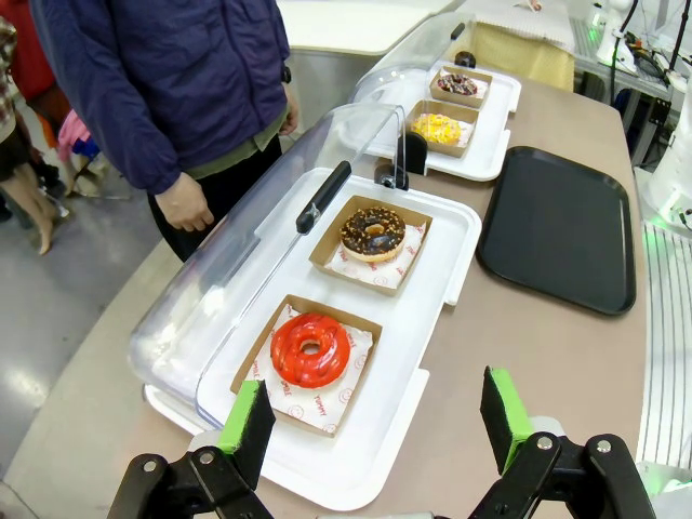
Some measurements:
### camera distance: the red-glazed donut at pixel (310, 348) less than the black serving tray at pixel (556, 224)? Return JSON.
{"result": true}

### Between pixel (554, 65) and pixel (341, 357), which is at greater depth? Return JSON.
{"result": "pixel (554, 65)"}

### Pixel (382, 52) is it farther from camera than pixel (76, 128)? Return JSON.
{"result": false}

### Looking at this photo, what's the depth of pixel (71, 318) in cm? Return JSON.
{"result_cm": 165.1}

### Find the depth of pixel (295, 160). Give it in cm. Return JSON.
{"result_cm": 46.2}

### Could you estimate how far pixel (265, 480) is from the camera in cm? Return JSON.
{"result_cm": 37.3}

